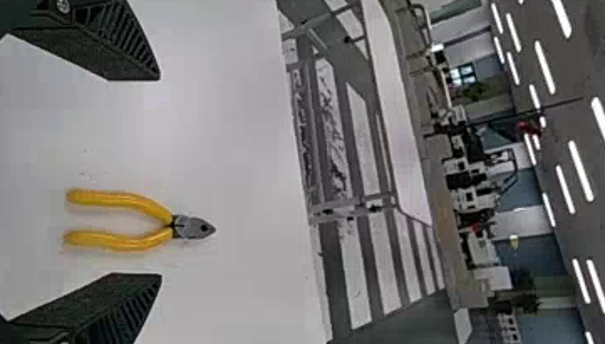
### What's the camera depth reading for the point at 570,338?
A. 49.35 m
B. 104.43 m
C. 11.02 m
D. 23.32 m
C.

### I'm wondering how far the point at 522,257 is from the point at 297,46.
A. 12.15 m
B. 7.14 m
C. 20.66 m
A.

### What depth does the camera see the point at 297,46 at?
A. 2.87 m
B. 4.52 m
A.

### Give me the range from the camera to the point at 434,185.
A. 3.98 m
B. 6.99 m
B.

